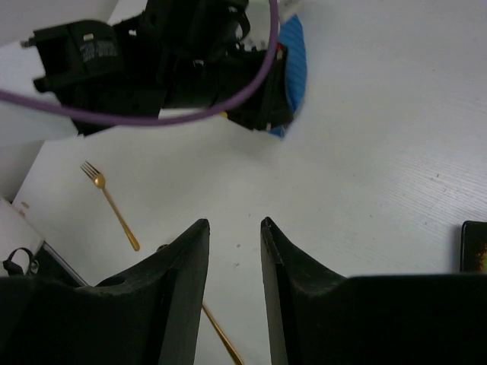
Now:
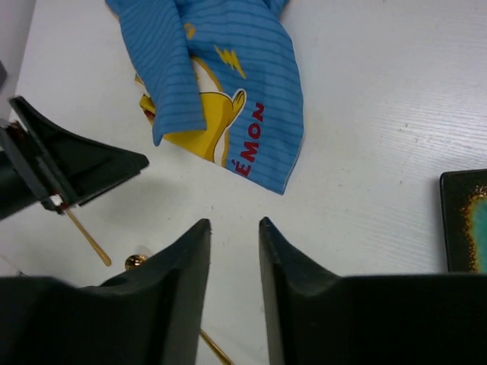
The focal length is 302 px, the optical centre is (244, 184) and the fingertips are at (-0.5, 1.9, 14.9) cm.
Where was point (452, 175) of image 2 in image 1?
[473, 224]
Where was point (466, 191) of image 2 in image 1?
[483, 239]
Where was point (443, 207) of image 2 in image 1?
[462, 251]
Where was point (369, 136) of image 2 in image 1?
[403, 179]
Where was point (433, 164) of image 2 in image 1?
[456, 213]
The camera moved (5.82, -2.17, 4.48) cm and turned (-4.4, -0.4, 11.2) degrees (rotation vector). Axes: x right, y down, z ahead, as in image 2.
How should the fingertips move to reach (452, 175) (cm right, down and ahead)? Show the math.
Same point in image 1: (473, 224)
Lens distortion: small, but the parallax is too slight for a reliable depth
Estimated depth ≈ 26.6 cm
Right of the camera ≈ 18.6 cm
Down from the camera ≈ -0.8 cm
From the fingertips = (right, down, depth) − fingertips = (18.6, -0.8, 26.6) − (-0.5, 1.9, 14.9) = (19.1, -2.7, 11.7) cm
Between the fingers? no
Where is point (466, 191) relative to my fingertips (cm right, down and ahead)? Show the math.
Same point in image 1: (483, 239)
Lens distortion: small, but the parallax is too slight for a reliable depth
Estimated depth ≈ 26.4 cm
Right of the camera ≈ 19.6 cm
Down from the camera ≈ 0.6 cm
From the fingertips = (right, down, depth) − fingertips = (19.6, 0.6, 26.4) − (-0.5, 1.9, 14.9) = (20.1, -1.3, 11.5) cm
Between the fingers? no
